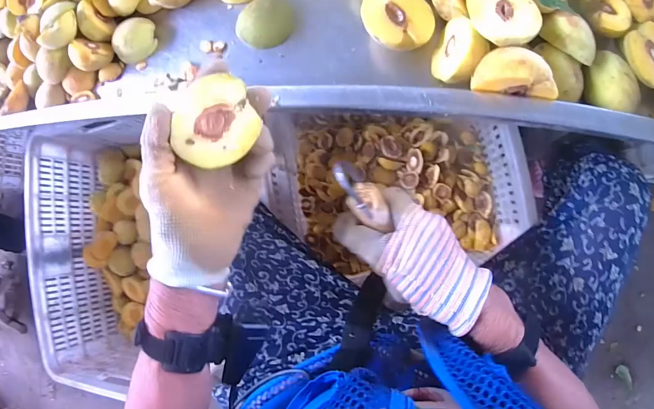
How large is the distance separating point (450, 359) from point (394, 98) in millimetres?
206

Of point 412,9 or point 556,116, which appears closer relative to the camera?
point 556,116

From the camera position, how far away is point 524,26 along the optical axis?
0.847 feet

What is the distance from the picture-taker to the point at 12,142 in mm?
799

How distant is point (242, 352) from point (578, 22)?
0.420 metres

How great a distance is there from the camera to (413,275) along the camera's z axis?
262mm

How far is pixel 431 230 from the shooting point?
26.5 centimetres

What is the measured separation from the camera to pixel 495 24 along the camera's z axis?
0.864 ft

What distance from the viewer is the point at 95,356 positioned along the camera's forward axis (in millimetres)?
691

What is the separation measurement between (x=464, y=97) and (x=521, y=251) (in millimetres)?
175

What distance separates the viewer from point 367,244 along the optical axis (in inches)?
10.92

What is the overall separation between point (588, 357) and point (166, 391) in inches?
33.00

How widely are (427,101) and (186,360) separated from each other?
27.9cm

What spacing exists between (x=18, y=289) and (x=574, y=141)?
1.562 m

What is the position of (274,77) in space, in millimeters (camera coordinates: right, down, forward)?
(-54, -135, 386)

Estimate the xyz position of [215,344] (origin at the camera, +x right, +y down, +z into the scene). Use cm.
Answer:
(-8.9, 11.5, 28.7)

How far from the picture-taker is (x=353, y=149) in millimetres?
649

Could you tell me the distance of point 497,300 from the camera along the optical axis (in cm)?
26.8

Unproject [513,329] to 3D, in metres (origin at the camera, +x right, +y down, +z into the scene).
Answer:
(0.144, 0.093, 0.254)
